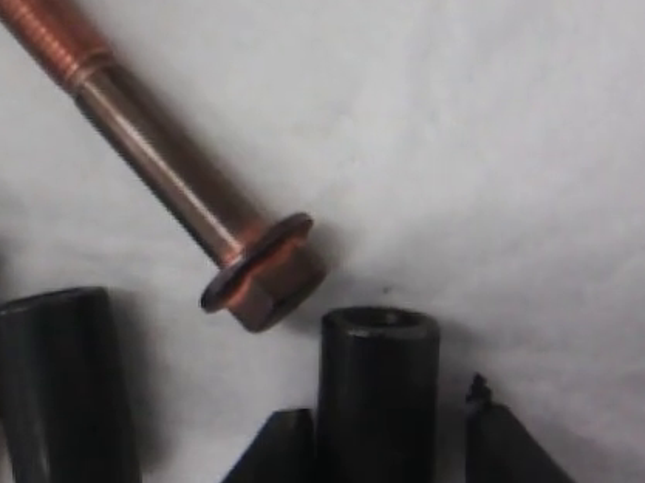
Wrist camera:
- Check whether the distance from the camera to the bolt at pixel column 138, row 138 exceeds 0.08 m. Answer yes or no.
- Yes
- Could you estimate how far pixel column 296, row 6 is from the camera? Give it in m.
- 0.117 m
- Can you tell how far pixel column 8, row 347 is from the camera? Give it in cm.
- 11.3 cm
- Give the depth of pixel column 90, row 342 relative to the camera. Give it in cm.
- 11.6 cm
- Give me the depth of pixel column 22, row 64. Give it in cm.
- 12.6 cm
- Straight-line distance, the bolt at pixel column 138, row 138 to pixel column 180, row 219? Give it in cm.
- 1.3 cm
